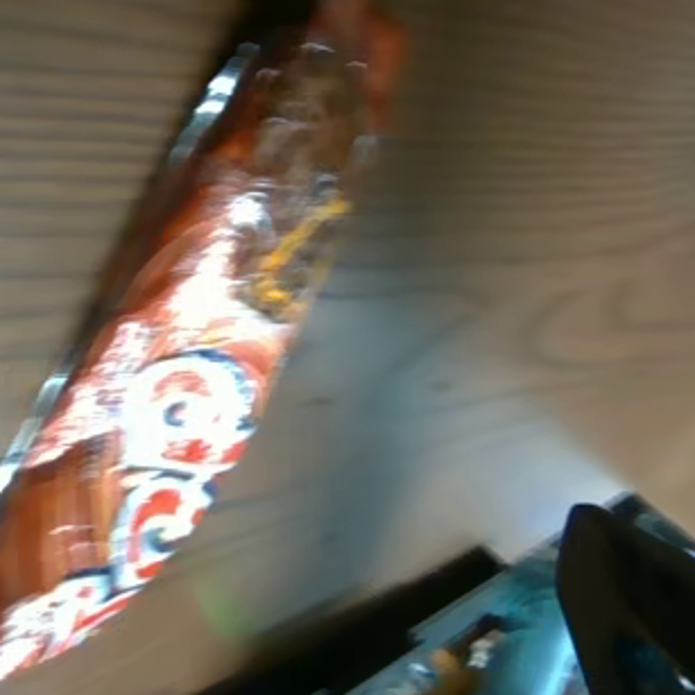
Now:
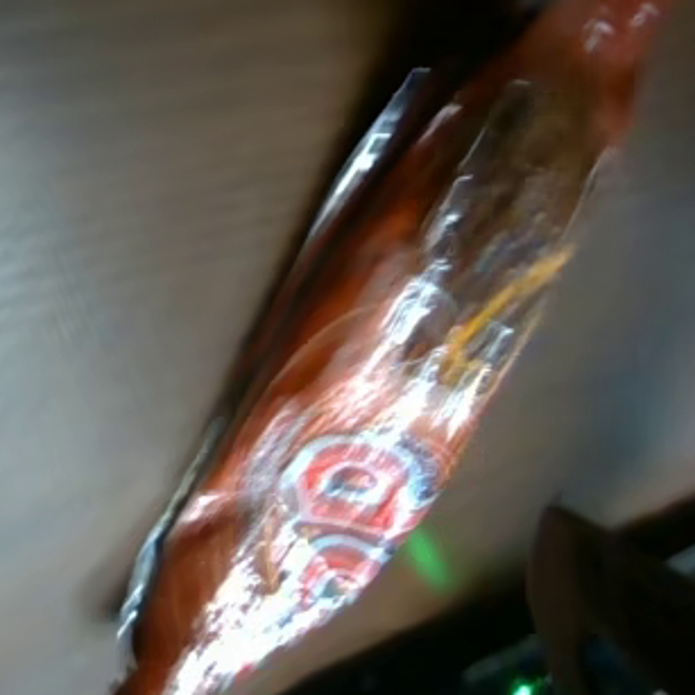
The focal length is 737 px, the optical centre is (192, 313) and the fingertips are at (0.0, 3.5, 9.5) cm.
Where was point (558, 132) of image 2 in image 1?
[338, 92]
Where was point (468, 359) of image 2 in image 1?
[278, 289]
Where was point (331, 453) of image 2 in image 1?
[165, 378]
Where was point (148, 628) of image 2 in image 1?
out of view
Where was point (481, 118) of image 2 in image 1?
[288, 69]
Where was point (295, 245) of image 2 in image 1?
[150, 186]
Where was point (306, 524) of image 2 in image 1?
[140, 460]
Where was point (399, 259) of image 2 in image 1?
[232, 180]
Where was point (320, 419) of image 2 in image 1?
[158, 339]
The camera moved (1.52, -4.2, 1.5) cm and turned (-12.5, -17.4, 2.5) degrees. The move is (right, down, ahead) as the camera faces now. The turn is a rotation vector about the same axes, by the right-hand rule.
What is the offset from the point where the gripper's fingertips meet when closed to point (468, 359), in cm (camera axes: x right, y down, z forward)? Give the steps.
Same point in image 1: (278, 289)
Lens distortion: small
Corrected for the turn = (278, 289) rotated by (12.5, 17.4, -2.5) degrees = (524, 104)
Parallax in y = 104 - 359 = -255 px
Pixels from centre = 104 - 313 = -209 px
Depth = (focal length * move down - pixels from centre * move ahead) / parallax = (737 * (-4.2) - (-209) * 1.5) / (-255) = (-3095.4 - (-313.5)) / (-255) = -2781.9 / (-255) = 10.9 cm
Right of the camera = (x - centre x) * depth / focal length = (468 - 192) * 10.9 / 737 = 4.1 cm
Down from the camera = (y - centre y) * depth / focal length = (359 - 313) * 10.9 / 737 = 0.7 cm
Offset = (right, down, depth) - fingertips = (4.1, 0.7, 10.9) - (0.0, 3.5, 9.5) = (4.1, -2.8, 1.4) cm
If I closed now, would that point be between the fingertips? no
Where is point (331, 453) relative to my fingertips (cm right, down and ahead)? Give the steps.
Same point in image 1: (165, 378)
Lens distortion: small
Corrected for the turn = (165, 378) rotated by (12.5, 17.4, -2.5) degrees = (394, 211)
Parallax in y = 211 - 453 = -242 px
Pixels from centre = 211 - 313 = -102 px
Depth = (focal length * move down - pixels from centre * move ahead) / parallax = (737 * (-4.2) - (-102) * 1.5) / (-242) = (-3095.4 - (-153)) / (-242) = -2942.4 / (-242) = 12.2 cm
Right of the camera = (x - centre x) * depth / focal length = (331 - 192) * 12.2 / 737 = 2.3 cm
Down from the camera = (y - centre y) * depth / focal length = (453 - 313) * 12.2 / 737 = 2.3 cm
Offset = (right, down, depth) - fingertips = (2.3, 2.3, 12.2) - (0.0, 3.5, 9.5) = (2.3, -1.2, 2.7) cm
If I closed now, would that point be between the fingertips? no
